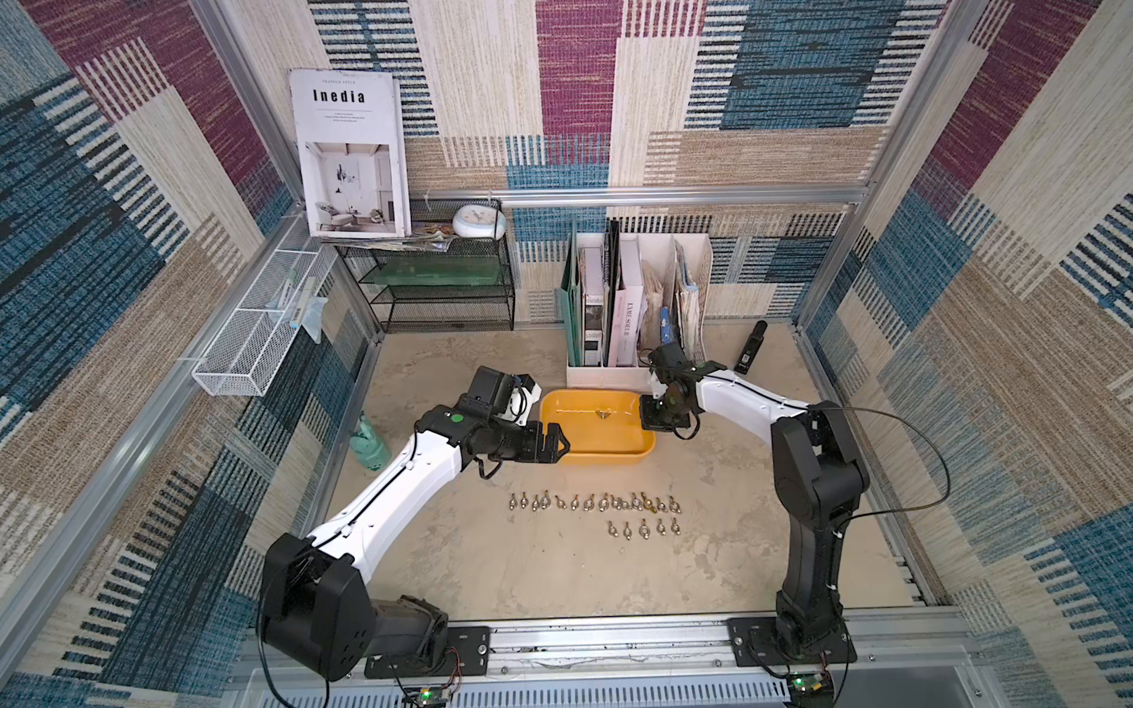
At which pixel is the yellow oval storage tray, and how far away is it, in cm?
(602, 421), 103.5 cm
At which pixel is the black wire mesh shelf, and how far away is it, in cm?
(467, 284), 94.7 cm
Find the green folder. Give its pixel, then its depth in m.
(571, 291), 0.865 m
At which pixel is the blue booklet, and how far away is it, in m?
(665, 314), 1.014 m
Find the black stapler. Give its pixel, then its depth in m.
(753, 346), 1.138 m
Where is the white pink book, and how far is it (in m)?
(626, 305), 0.968 m
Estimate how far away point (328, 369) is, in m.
1.053
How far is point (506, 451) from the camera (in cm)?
69.5
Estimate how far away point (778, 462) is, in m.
0.554
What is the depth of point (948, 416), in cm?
79.3
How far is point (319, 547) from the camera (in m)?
0.424
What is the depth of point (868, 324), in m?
1.008
